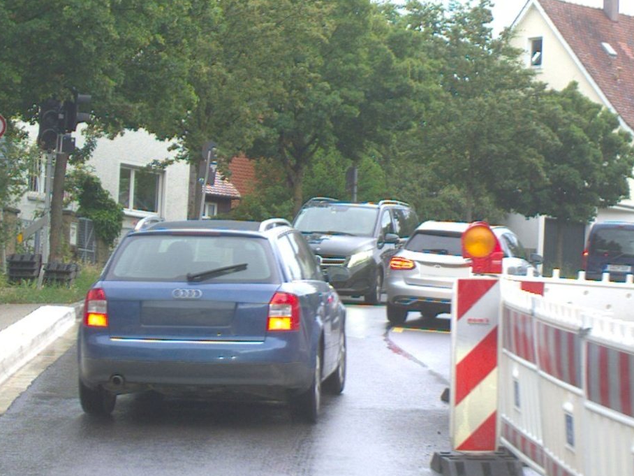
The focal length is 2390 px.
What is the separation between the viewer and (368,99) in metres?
54.0

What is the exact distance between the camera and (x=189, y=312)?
16128mm

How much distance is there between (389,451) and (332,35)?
34.6m

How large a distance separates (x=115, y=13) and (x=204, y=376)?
15.8 meters

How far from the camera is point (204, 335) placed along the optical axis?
16084 millimetres

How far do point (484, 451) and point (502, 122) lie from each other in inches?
2033

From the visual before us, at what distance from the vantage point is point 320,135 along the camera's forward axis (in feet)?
185

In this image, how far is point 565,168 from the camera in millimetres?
67568

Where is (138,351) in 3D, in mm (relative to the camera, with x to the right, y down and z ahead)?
(-1207, 759, 16159)

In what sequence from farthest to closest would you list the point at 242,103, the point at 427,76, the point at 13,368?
the point at 427,76, the point at 242,103, the point at 13,368

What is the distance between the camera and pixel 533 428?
13830mm

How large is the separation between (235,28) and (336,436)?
25.7 metres

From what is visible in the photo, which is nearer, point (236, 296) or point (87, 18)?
point (236, 296)

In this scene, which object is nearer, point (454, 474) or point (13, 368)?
point (454, 474)

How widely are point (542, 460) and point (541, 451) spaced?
237mm

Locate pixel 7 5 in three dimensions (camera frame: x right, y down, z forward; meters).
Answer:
(-4.03, -3.01, 31.07)

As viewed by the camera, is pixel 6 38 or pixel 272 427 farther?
pixel 6 38

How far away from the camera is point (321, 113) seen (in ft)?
183

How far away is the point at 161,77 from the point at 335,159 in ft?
63.8

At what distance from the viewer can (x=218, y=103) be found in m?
42.3

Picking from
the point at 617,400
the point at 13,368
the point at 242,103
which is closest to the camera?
the point at 617,400

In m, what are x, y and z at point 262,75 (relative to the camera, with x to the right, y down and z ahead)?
(-1.15, -3.37, 50.19)

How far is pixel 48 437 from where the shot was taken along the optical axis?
15.8 meters
